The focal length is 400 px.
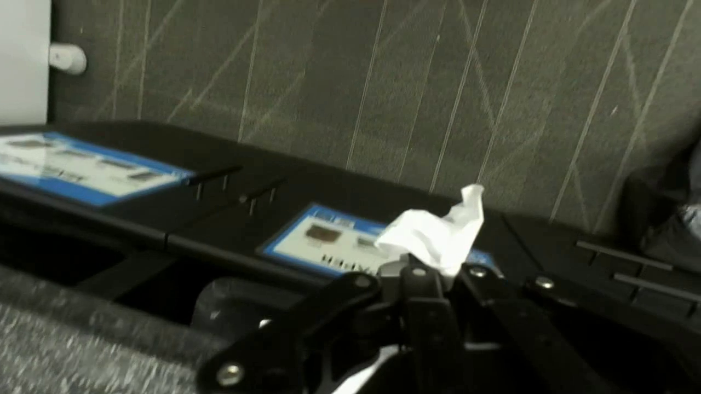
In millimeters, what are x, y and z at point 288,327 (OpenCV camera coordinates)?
(-16, 32, 100)

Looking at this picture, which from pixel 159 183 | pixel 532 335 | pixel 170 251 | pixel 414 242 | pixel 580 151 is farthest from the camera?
pixel 580 151

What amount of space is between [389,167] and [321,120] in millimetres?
218

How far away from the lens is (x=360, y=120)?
103.6 cm

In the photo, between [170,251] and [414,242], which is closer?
[414,242]

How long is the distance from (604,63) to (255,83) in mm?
846

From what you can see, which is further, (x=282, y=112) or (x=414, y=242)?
(x=282, y=112)

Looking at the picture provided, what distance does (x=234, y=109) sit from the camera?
1.095 m

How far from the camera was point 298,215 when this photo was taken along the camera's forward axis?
606 millimetres

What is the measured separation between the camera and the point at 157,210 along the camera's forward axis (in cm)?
49.7

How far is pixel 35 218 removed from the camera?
17.70 inches

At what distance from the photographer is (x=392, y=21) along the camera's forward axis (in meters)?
0.979

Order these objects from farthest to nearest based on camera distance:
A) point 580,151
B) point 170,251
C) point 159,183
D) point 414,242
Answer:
point 580,151
point 159,183
point 170,251
point 414,242

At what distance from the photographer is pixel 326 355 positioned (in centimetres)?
11.4

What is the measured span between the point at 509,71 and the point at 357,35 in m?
0.375

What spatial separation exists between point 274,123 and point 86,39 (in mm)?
595

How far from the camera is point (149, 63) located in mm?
1113

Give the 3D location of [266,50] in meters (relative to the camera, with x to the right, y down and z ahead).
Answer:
(-0.221, -0.389, 1.048)

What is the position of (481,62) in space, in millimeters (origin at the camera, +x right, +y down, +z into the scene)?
(310, -329, 958)

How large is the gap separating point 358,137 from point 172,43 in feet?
1.874

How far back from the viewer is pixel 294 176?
2.791 ft

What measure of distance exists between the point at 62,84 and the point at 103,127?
0.473m

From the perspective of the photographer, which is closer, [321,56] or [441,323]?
[441,323]
